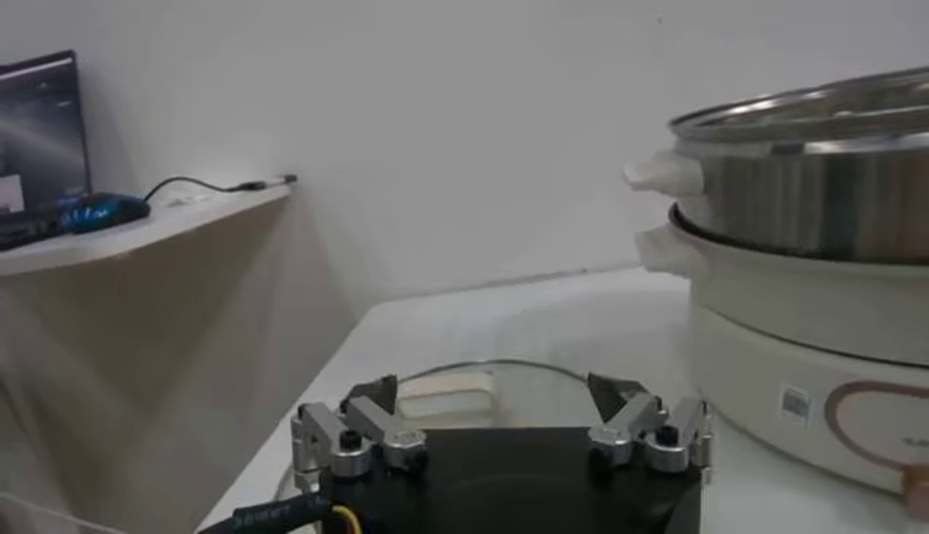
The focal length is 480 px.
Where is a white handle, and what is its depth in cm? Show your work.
Pixel: (669, 174)
Edges: (623, 174), (701, 174)
Size in the image = 701 - 623 = 78 px
Real size ≈ 5.3 cm
Depth = focal length × real size / size in the image = 480 × 5.3 / 78 = 32.6 cm
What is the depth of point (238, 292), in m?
0.801
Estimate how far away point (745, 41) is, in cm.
59.2
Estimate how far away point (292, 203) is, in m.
0.741
